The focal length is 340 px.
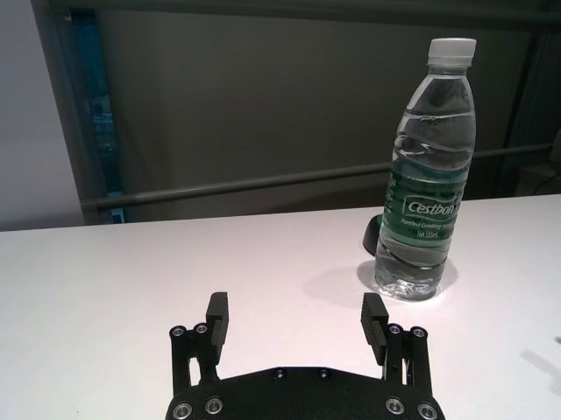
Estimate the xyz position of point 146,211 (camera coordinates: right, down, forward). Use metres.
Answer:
(-0.347, 0.005, 0.909)

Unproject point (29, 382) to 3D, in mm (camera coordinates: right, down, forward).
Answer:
(-179, 126, 246)

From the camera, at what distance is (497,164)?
3.926ft

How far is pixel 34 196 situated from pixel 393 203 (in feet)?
1.522

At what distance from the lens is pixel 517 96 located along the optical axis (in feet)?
3.696

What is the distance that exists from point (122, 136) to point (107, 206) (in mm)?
233

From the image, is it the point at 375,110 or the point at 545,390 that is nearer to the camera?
the point at 545,390

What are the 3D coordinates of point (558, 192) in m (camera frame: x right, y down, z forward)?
(0.727, -0.045, 0.879)

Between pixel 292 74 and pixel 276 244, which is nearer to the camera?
pixel 276 244

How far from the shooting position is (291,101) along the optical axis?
0.901 m

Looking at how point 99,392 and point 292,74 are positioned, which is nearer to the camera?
point 99,392

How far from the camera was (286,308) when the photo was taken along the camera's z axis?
32.3 centimetres

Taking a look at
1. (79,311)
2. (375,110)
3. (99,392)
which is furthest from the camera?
(375,110)

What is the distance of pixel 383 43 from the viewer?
912mm

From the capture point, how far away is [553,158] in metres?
0.977

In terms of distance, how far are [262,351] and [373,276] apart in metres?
0.157

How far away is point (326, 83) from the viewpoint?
2.986ft

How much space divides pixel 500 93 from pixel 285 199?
2.595 ft

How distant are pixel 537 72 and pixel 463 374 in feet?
3.976

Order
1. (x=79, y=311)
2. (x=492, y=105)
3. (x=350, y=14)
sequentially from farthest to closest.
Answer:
(x=492, y=105), (x=350, y=14), (x=79, y=311)

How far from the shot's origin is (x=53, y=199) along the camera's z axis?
18.67 inches

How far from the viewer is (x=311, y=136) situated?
0.960 m

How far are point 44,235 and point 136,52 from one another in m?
0.488
